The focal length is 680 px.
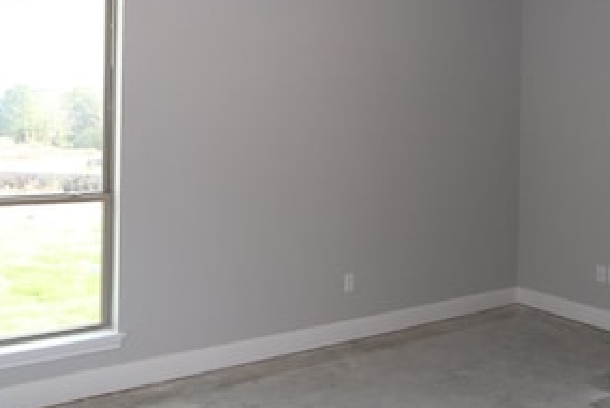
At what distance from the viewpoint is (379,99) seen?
4683mm

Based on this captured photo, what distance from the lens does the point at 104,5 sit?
379 centimetres

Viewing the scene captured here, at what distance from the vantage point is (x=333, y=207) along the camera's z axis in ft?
15.0

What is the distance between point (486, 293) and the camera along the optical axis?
17.6 ft

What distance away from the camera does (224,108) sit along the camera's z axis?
4091 millimetres

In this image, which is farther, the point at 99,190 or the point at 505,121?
the point at 505,121

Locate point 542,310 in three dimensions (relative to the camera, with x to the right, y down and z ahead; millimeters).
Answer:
(1859, 820, 5290)

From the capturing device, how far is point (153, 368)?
158 inches

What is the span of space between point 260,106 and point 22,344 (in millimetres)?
1784

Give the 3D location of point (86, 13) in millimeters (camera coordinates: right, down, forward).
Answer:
(-1166, -1038, 3759)

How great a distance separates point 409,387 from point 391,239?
49.3 inches

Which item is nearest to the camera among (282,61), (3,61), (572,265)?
(3,61)

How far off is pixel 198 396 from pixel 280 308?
807 mm

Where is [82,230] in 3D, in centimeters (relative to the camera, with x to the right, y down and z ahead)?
(-117, 12, 387)

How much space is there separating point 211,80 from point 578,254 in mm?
2986

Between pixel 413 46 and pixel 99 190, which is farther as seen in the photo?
pixel 413 46

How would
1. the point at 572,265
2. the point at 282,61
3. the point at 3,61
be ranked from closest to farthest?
1. the point at 3,61
2. the point at 282,61
3. the point at 572,265

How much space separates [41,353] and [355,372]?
1.67 metres

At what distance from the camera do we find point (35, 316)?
3.80 meters

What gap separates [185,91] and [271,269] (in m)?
1.22

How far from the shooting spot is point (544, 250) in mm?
5277

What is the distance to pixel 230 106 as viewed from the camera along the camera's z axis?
4109 mm
